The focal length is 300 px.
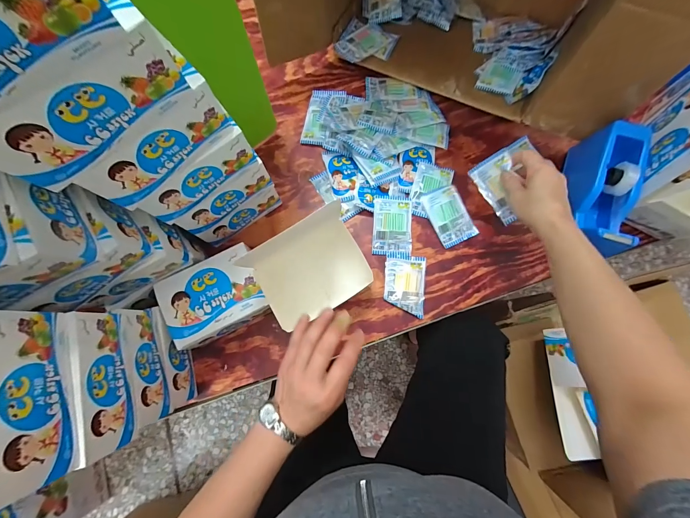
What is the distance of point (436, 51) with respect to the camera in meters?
0.589

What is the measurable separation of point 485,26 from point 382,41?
217 millimetres

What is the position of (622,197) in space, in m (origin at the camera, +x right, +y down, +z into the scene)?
(0.417, -0.092, 0.452)

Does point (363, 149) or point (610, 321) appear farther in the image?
point (363, 149)

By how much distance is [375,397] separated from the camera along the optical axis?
102.3 centimetres

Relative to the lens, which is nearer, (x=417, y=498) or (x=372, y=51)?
(x=417, y=498)

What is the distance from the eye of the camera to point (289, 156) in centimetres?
55.8

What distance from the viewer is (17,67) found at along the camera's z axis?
165 mm

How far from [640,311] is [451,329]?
0.761 feet

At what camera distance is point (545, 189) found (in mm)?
376

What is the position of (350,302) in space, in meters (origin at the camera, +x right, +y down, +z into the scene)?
(0.008, 0.072, 0.498)

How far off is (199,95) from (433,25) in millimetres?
547

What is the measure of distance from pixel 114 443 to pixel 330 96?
584 millimetres

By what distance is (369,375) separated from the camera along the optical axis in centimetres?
103.8

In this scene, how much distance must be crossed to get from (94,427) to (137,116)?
0.281 meters

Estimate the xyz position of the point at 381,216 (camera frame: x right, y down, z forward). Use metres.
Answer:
(0.063, -0.073, 0.515)

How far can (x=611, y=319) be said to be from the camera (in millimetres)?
294

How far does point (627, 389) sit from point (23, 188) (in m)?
0.549

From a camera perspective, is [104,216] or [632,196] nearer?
[104,216]

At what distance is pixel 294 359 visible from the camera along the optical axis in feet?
1.091

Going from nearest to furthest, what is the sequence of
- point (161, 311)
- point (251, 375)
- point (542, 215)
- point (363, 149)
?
point (542, 215)
point (161, 311)
point (251, 375)
point (363, 149)

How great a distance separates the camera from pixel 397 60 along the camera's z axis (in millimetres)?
576

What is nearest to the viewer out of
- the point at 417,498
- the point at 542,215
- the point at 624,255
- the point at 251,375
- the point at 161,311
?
the point at 417,498
